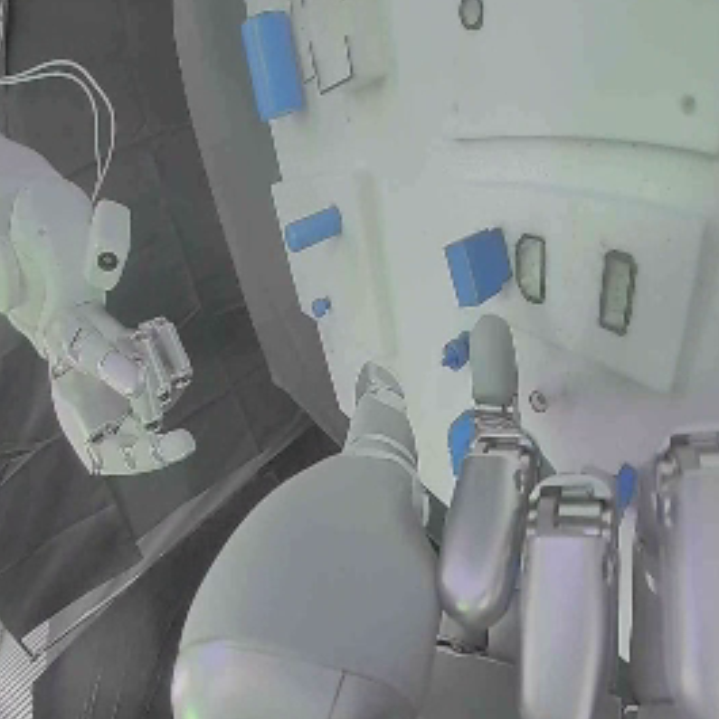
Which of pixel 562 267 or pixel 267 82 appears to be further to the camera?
pixel 267 82

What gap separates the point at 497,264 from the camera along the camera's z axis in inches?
5.53

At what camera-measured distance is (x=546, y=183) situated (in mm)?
123

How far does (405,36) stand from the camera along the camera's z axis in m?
0.156

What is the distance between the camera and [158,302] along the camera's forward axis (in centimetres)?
107.7

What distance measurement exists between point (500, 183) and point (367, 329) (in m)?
0.152

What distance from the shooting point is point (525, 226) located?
5.23 inches

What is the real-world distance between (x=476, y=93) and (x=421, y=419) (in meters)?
0.196

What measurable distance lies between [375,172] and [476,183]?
83mm

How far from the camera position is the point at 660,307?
93mm

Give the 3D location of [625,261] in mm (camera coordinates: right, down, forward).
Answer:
(85, -30, 100)

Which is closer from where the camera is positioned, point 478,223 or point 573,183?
point 573,183

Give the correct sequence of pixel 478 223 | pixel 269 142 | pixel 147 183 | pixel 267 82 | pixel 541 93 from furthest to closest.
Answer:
pixel 147 183 → pixel 269 142 → pixel 267 82 → pixel 478 223 → pixel 541 93

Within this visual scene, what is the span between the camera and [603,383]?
0.129 m

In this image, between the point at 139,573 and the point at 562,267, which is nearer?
the point at 562,267

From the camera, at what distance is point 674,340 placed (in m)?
0.091

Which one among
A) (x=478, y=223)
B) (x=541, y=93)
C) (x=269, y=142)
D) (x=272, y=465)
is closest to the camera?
(x=541, y=93)

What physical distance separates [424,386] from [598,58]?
19.9 cm

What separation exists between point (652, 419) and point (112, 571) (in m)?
1.454

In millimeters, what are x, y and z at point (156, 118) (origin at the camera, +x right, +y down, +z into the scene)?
(-579, -553, 912)

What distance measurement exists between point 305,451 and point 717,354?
3.894ft

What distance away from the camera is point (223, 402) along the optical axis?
131.1 cm

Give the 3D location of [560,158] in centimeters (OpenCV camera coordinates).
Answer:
(6.9, -6.2, 11.5)
